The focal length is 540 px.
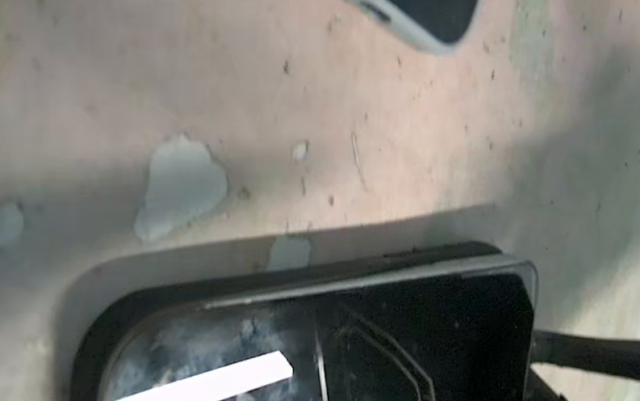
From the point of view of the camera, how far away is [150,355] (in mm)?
103

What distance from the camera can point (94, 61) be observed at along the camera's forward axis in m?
0.090

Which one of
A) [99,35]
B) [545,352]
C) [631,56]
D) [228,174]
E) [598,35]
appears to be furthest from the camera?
[631,56]

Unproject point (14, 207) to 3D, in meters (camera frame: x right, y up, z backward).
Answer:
(-0.049, -0.001, -0.087)

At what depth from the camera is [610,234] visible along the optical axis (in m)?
0.302

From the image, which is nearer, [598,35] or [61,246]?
[61,246]

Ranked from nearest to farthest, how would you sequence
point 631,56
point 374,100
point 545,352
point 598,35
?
point 374,100, point 545,352, point 598,35, point 631,56

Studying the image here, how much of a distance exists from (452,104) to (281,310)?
8.4cm

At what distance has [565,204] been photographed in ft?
0.818

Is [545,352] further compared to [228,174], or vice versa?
[545,352]

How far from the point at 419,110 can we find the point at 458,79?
2.1 cm

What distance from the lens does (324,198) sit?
0.448 feet

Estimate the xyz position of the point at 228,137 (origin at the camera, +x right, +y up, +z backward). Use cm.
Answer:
(-1.9, 1.2, -11.2)

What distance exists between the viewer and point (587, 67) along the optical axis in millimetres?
236

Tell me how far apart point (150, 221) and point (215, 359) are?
29 millimetres

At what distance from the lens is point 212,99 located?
0.107 m

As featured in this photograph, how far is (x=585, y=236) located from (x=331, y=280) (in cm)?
19.4

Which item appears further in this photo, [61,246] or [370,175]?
[370,175]

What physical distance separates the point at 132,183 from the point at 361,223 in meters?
0.068

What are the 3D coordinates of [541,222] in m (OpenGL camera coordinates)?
(0.094, -0.008, -0.233)

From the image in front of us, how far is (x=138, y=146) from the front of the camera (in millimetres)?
99

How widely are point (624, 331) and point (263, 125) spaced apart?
0.333 m

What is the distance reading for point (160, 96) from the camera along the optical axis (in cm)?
9.9
